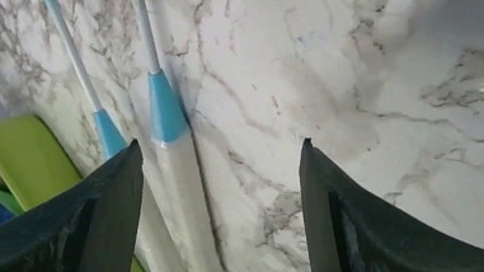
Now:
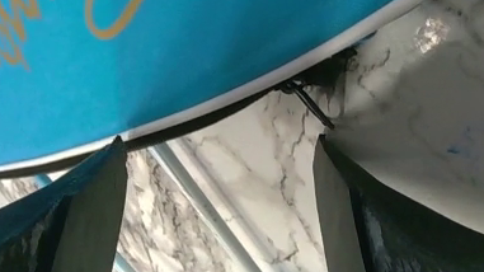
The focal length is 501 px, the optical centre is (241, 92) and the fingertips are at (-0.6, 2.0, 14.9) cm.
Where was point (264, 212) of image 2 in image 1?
[177, 19]
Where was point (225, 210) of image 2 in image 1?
[150, 4]
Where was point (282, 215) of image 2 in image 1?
[188, 26]
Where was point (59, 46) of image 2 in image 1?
out of view
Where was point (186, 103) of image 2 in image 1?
out of view
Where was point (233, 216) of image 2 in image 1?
[153, 10]
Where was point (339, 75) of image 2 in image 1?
out of view
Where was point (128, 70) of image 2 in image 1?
out of view
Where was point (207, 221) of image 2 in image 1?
[136, 8]
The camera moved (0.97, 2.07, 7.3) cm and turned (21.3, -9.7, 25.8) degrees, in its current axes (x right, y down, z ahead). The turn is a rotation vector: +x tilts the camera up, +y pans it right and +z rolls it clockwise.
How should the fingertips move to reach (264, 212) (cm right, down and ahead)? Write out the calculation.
In image 1: (177, 19)
Lens distortion: small
With the camera's turn undone = (177, 19) rotated by (-21.3, 9.7, -25.8) degrees = (276, 218)
Disparity in x = 276 - 264 = 12 px
Pixels from centre = 276 - 241 = 35 px
Depth = (focal length × move right - pixels from centre × move ahead) / disparity = (501 × 0.97 - 35 × 7.3) / 12 = (485.97 - 255.5) / 12 = 230.47 / 12 = 19.2 cm
Right of the camera = (x - centre x) × depth / focal length = (264 - 241) × 19.2 / 501 = 0.9 cm
Down from the camera = (y - centre y) × depth / focal length = (212 - 92) × 19.2 / 501 = 4.6 cm
Offset = (right, down, depth) - fingertips = (0.9, 4.6, 19.2) - (-0.6, 2.0, 14.9) = (1.5, 2.6, 4.3) cm
Is that point where the fingertips would close? no
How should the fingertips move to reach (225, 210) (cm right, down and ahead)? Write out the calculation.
In image 1: (150, 4)
Lens distortion: small
With the camera's turn undone = (150, 4) rotated by (-21.3, 9.7, -25.8) degrees = (246, 216)
Disparity in x = 246 - 225 = 21 px
Pixels from centre = 246 - 241 = 5 px
Depth = (focal length × move right - pixels from centre × move ahead) / disparity = (501 × 0.97 - 5 × 7.3) / 21 = (485.97 - 36.5) / 21 = 449.47 / 21 = 21.4 cm
Right of the camera = (x - centre x) × depth / focal length = (225 - 241) × 21.4 / 501 = -0.7 cm
Down from the camera = (y - centre y) × depth / focal length = (210 - 92) × 21.4 / 501 = 5.0 cm
Offset = (right, down, depth) - fingertips = (-0.7, 5.0, 21.4) - (-0.6, 2.0, 14.9) = (-0.1, 3.0, 6.5) cm
Is that point where the fingertips would close? no
